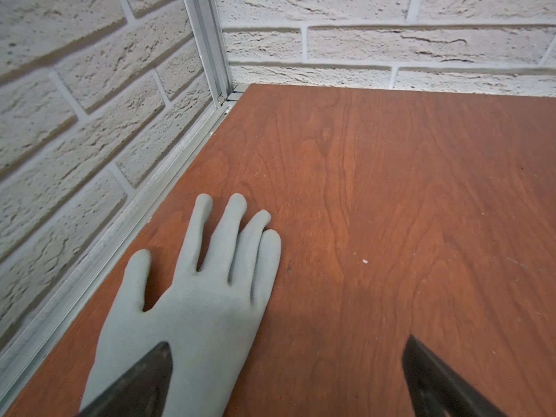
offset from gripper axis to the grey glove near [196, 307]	left 5.8 cm; down 2.9 cm
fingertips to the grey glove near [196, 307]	8.3 cm
